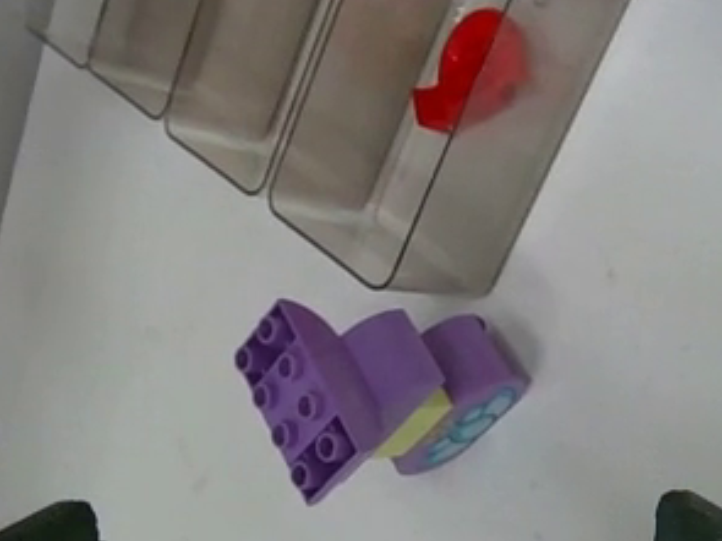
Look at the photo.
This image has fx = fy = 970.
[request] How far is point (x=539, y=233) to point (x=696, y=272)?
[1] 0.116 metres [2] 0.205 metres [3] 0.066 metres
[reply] [3] 0.066 metres
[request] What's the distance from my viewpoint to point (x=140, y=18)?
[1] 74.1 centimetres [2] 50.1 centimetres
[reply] [2] 50.1 centimetres
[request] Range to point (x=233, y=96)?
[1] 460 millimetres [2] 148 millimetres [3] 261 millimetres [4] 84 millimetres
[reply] [1] 460 millimetres
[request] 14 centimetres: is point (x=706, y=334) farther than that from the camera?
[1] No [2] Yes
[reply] [2] Yes
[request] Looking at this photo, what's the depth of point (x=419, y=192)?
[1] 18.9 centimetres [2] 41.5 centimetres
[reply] [2] 41.5 centimetres
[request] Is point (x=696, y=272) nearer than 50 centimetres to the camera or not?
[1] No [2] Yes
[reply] [2] Yes
